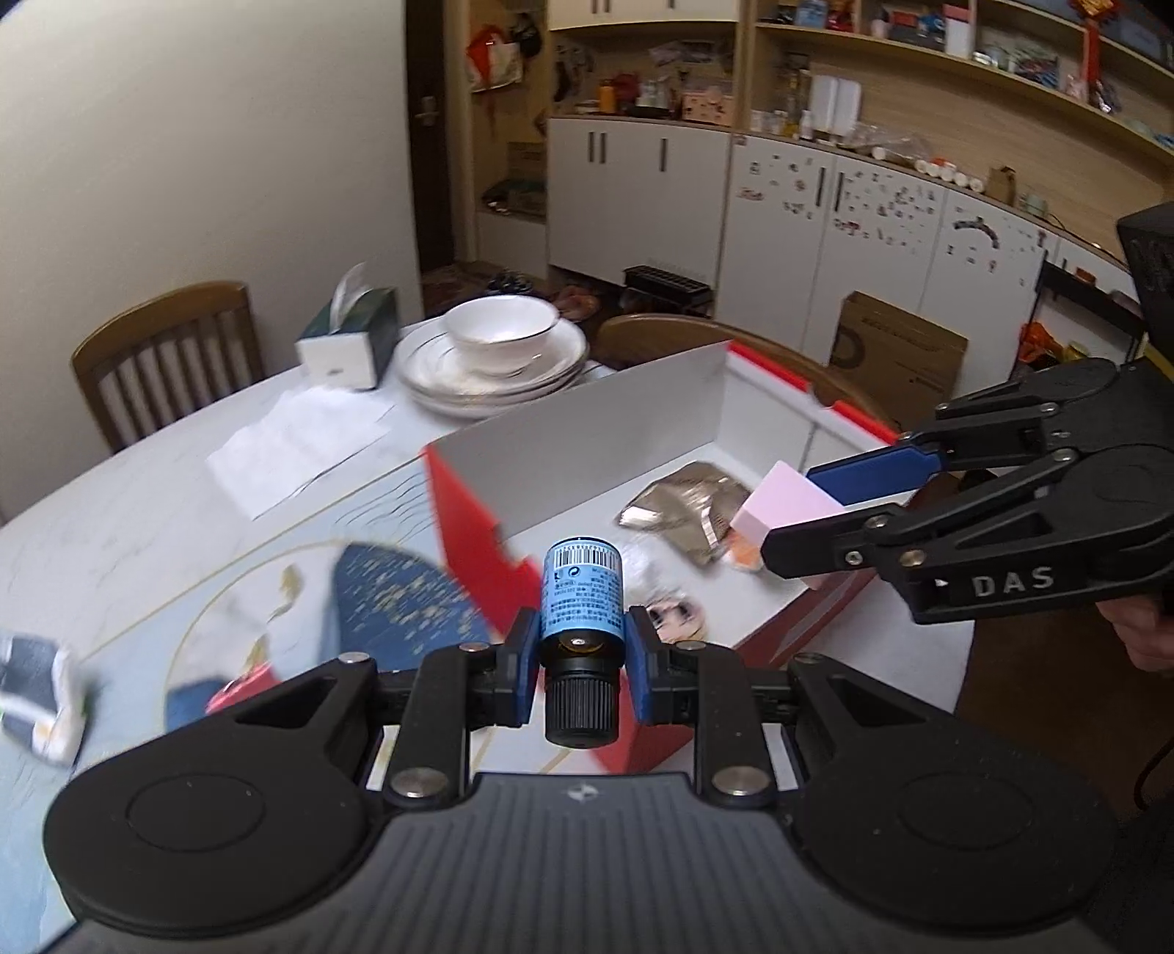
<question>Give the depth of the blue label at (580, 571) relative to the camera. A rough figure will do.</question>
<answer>The depth is 15 cm.</answer>
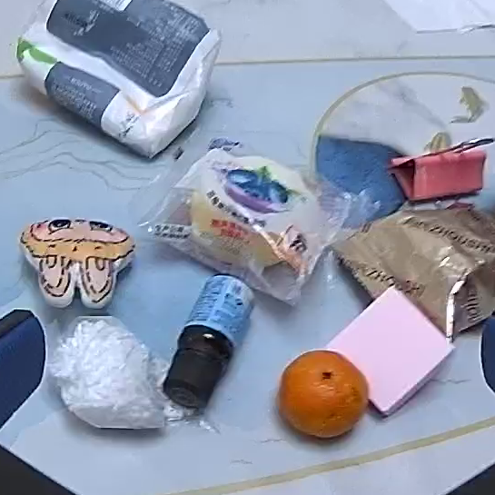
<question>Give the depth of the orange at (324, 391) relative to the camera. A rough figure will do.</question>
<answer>The depth is 26 cm.</answer>
